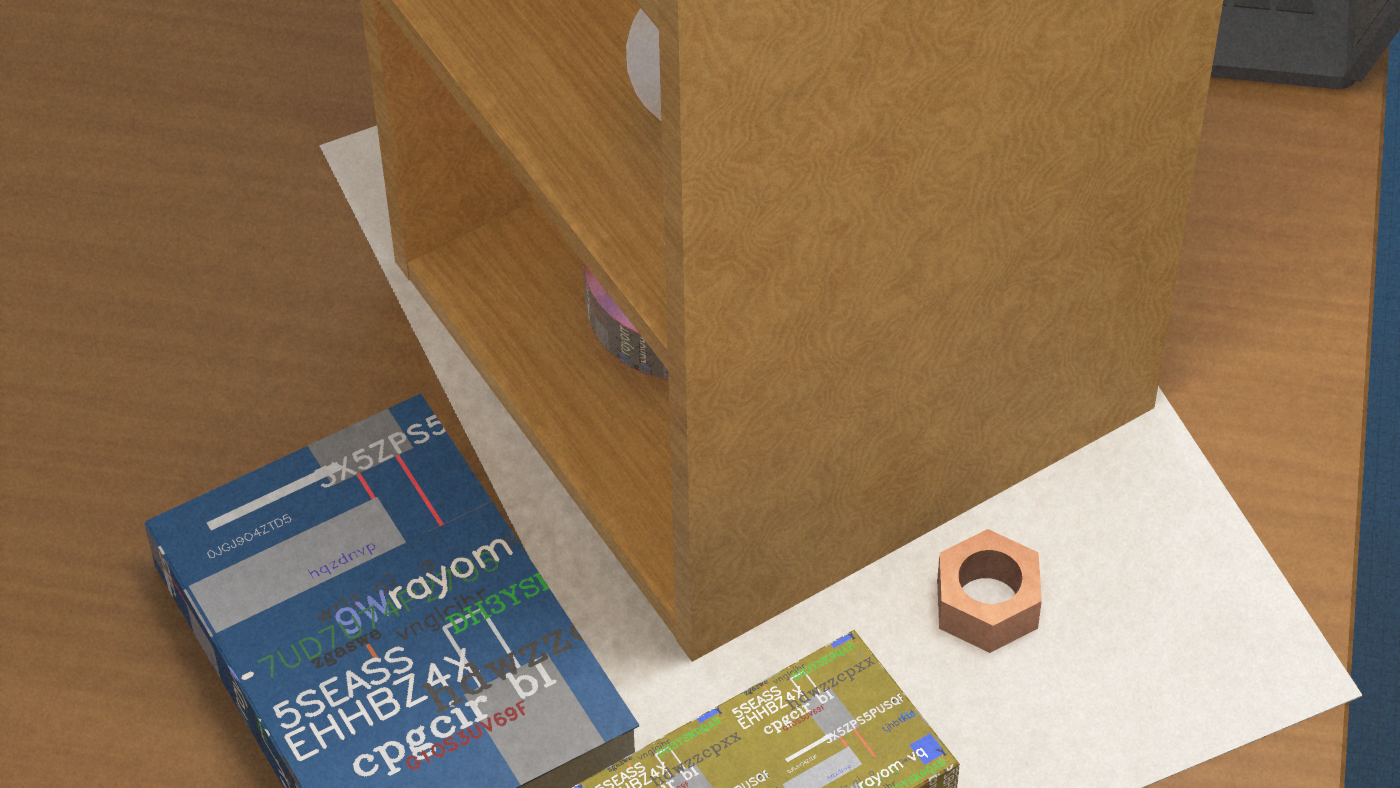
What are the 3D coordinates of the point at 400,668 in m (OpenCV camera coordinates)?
(-0.113, 0.103, 1.296)

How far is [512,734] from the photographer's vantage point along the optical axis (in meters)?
1.279

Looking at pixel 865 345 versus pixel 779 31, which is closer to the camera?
pixel 779 31

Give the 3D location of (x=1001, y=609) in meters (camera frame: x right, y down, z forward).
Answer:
(0.116, 0.083, 1.323)

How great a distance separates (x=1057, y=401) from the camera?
4.429 ft

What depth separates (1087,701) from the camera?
1.322 metres

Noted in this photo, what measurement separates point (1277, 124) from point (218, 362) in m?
0.465

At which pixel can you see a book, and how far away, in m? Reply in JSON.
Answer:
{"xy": [387, 620], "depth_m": 1.309}

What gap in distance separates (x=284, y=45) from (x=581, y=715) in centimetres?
38.9

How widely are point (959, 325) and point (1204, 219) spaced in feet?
0.773

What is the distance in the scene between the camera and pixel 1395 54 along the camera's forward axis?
106.21 inches

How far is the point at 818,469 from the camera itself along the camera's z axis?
1.281 metres

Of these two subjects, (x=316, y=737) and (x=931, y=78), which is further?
(x=316, y=737)

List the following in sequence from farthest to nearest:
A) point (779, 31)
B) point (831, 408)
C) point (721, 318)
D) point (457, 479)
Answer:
point (457, 479), point (831, 408), point (721, 318), point (779, 31)

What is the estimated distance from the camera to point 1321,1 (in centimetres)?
151.5

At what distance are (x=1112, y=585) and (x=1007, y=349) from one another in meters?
0.117

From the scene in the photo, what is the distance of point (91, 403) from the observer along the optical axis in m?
1.410

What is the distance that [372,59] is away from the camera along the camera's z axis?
1340 millimetres
